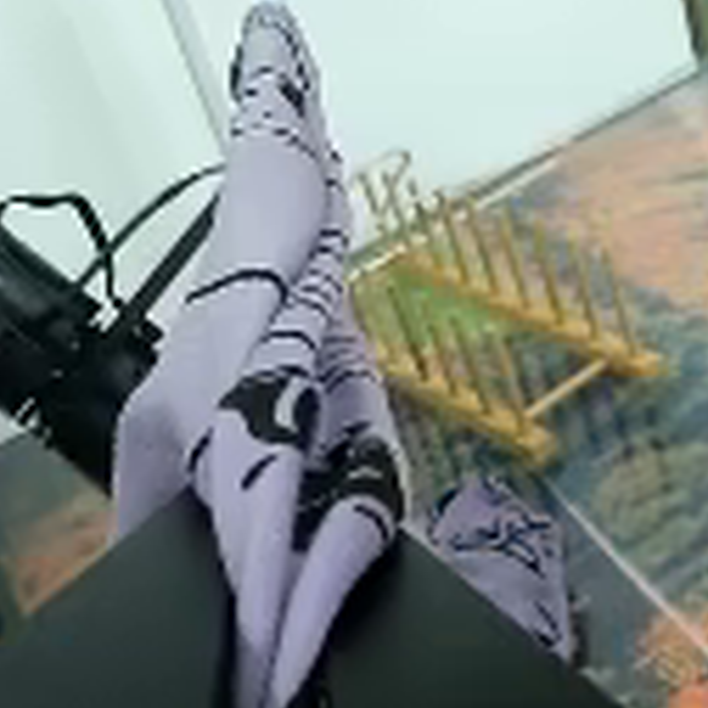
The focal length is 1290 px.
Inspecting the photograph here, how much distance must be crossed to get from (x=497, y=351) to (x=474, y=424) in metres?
0.103

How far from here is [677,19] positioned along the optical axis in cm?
170.7

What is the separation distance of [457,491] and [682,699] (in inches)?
8.97

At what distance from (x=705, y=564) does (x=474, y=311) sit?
1.332ft

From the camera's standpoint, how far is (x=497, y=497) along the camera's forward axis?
87.8 centimetres

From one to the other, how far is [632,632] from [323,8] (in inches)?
38.86

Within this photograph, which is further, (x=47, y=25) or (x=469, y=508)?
(x=47, y=25)

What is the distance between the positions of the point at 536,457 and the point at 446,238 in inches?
15.85

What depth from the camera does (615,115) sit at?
1.443 metres

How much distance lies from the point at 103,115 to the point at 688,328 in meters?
0.788

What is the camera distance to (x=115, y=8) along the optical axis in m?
1.457

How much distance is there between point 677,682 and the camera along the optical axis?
0.713m

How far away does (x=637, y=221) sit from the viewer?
1204 mm

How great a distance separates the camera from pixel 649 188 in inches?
49.50

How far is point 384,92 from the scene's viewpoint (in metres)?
1.604

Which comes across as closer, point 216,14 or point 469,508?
point 469,508

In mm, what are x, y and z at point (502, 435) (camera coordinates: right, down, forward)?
(109, 60, 961)

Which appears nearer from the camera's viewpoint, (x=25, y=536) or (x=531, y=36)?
(x=25, y=536)

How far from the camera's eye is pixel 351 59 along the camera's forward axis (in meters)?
1.573

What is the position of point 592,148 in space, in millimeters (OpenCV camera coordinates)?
(251, -217, 1384)

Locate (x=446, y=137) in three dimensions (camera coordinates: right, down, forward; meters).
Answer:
(0.117, -0.276, 1.655)
